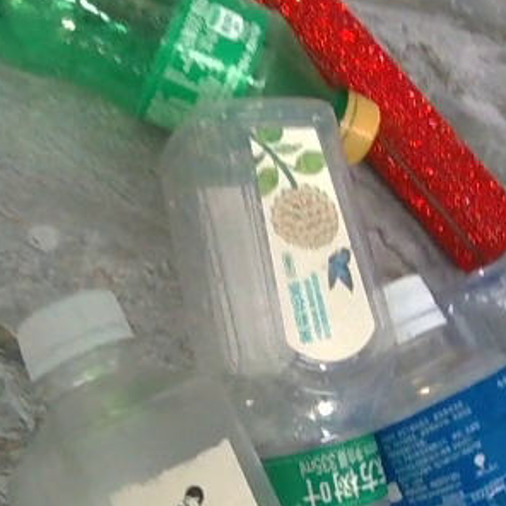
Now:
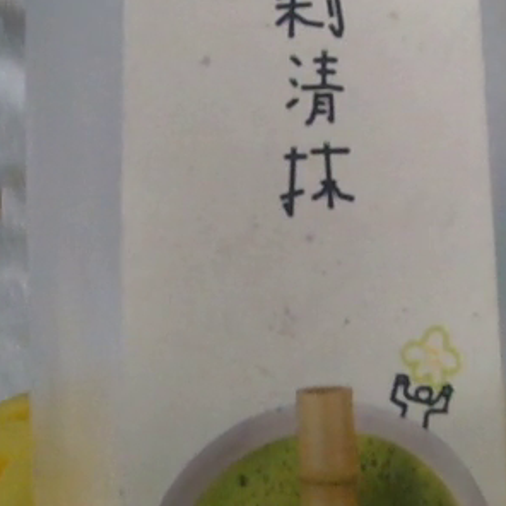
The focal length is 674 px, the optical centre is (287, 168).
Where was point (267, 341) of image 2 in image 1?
out of view
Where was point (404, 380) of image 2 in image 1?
out of view
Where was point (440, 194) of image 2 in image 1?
out of view
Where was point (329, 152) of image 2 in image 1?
out of view
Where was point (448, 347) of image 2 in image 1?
out of view
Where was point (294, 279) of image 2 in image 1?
out of view
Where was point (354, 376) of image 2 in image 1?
out of view
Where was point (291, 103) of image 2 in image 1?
out of view
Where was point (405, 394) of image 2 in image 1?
out of view
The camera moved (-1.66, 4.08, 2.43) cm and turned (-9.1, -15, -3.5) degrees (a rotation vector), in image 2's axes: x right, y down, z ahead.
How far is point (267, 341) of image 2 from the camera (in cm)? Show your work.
Same point in image 1: out of view, so can't triangulate
Depth by eye ≈ 5.5 cm
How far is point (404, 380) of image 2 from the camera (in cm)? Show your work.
Same point in image 1: out of view, so can't triangulate
Depth by eye ≈ 5.4 cm
